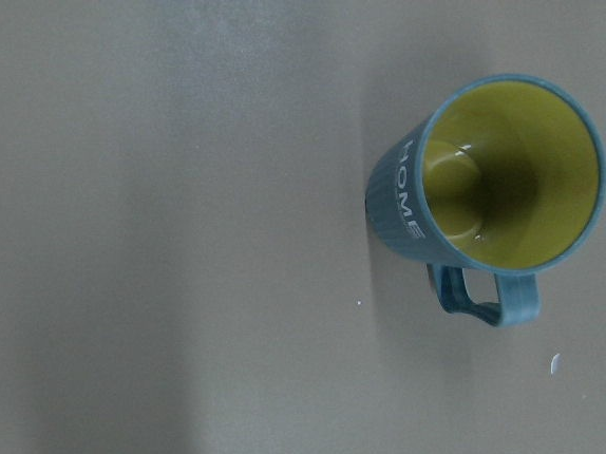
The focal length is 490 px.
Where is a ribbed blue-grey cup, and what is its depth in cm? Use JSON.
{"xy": [490, 181], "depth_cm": 29.0}
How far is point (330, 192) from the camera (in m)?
0.297
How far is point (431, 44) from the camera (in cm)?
29.9
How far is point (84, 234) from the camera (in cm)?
28.9
